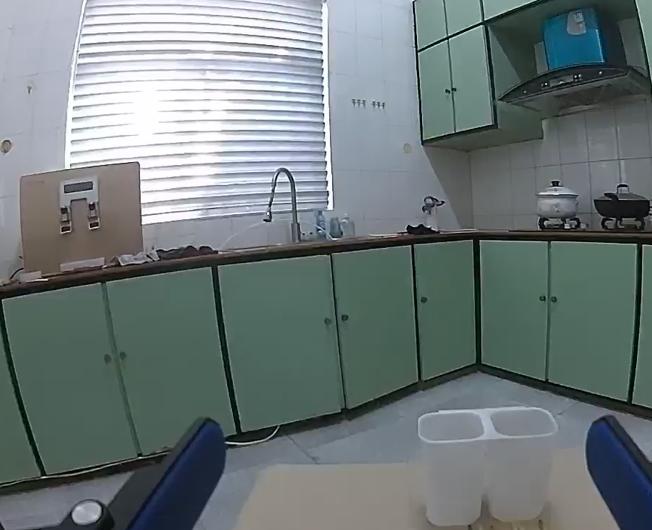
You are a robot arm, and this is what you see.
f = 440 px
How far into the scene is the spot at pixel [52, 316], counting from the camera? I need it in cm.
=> Estimated at 133.8 cm.
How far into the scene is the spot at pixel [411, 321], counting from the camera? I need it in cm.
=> Estimated at 201.7 cm.
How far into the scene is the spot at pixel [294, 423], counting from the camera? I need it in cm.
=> Estimated at 186.0 cm.
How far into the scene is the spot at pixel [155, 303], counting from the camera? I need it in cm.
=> Estimated at 151.3 cm.
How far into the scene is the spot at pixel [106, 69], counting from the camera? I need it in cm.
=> Estimated at 184.5 cm.
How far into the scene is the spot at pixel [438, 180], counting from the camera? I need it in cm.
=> Estimated at 278.2 cm.
